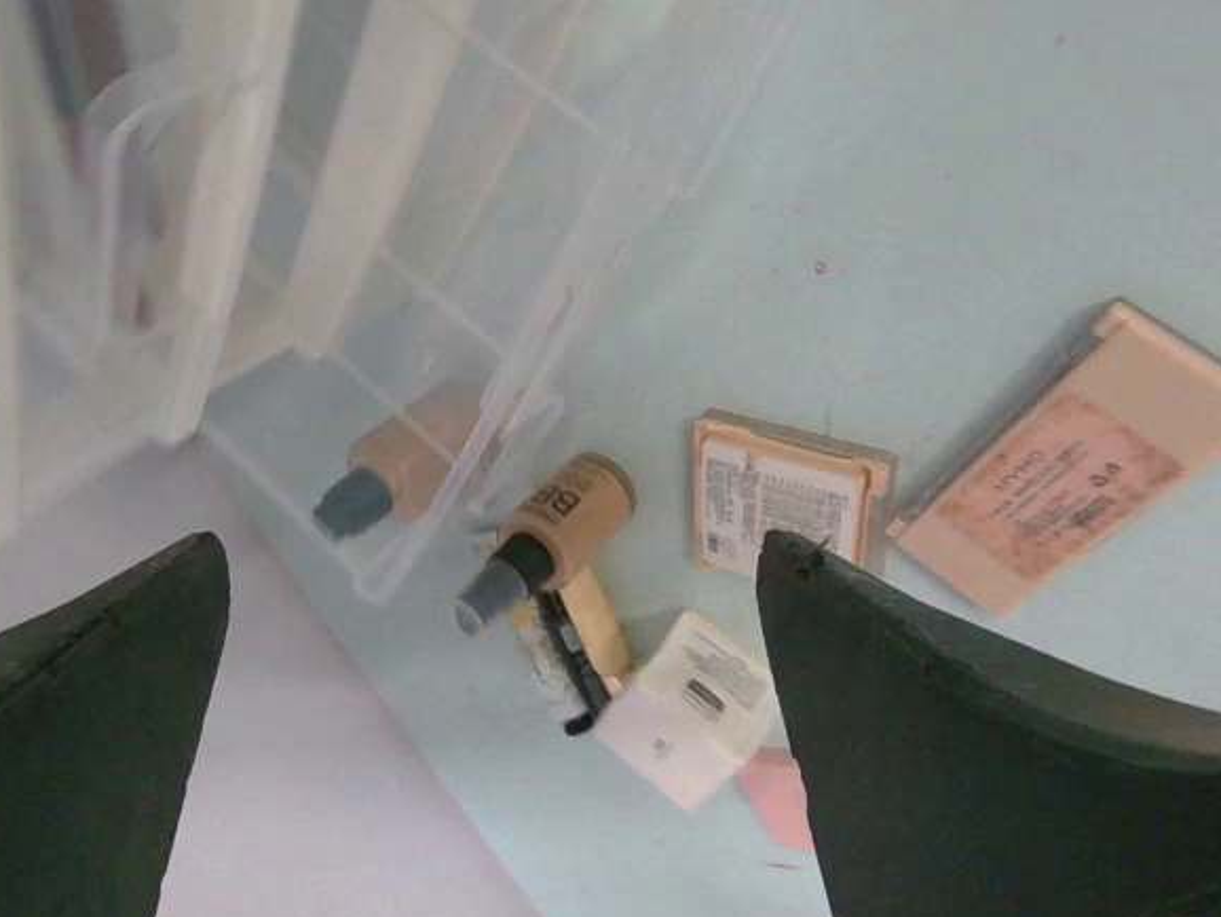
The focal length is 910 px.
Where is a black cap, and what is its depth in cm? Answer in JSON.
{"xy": [355, 501], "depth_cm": 37.1}
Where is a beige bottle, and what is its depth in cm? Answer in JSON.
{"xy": [567, 520], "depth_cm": 36.1}
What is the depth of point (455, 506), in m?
0.47
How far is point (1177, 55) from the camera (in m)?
0.21
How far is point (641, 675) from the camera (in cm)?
37.3
